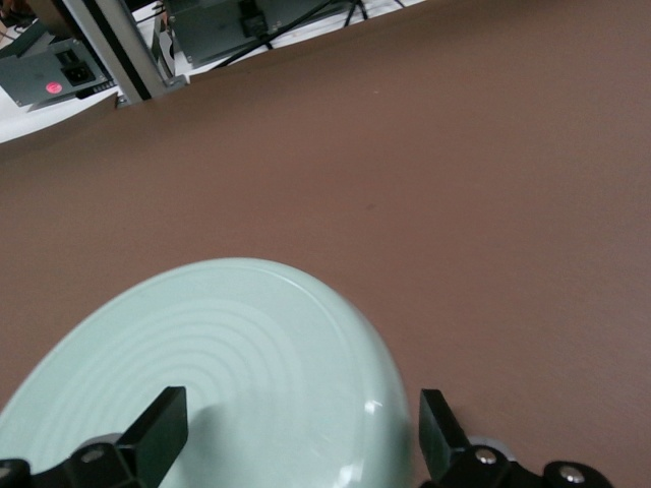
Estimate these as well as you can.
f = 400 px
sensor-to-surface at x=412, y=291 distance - 19.0 cm
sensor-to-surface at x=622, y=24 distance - 30.8 cm
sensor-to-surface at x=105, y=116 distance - 41.2 cm
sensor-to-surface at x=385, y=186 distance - 24.3 cm
